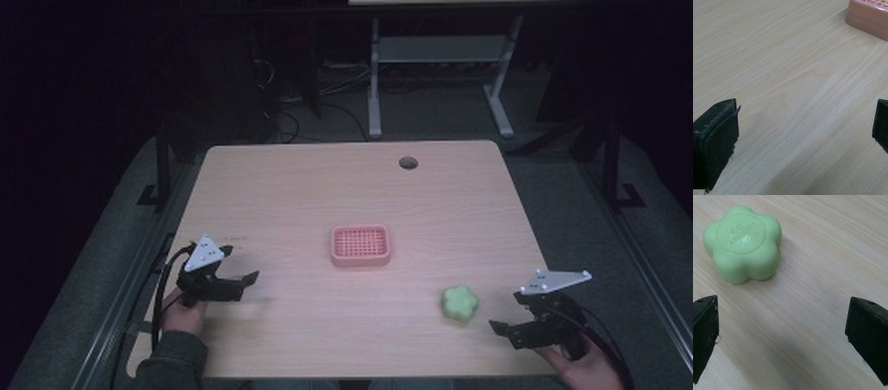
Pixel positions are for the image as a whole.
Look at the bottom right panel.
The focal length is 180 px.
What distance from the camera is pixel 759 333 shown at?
144 millimetres

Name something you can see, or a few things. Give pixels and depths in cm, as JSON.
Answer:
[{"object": "table", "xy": [856, 247], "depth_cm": 18.4}, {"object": "green flower-shaped soap", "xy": [743, 244], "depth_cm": 13.0}]

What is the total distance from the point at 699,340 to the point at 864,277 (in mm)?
152

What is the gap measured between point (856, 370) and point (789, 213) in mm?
160

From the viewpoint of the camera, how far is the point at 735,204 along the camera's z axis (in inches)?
7.31

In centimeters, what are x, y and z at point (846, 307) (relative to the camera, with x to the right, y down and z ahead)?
(4.8, 1.3, 16.1)

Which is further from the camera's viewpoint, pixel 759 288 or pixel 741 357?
pixel 759 288

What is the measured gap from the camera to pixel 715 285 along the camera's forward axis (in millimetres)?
153

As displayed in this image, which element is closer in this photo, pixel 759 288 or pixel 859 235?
pixel 759 288

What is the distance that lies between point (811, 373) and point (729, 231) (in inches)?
4.98

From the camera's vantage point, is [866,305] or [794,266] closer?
[866,305]

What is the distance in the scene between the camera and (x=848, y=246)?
183 mm

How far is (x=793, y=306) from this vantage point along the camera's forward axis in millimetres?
155

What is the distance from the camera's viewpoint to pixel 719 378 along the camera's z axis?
0.13 metres

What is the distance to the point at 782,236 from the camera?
0.588ft

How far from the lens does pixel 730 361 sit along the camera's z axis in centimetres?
13.4

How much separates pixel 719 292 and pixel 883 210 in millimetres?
190

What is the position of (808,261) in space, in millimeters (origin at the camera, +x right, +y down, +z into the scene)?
(17, -30, 172)
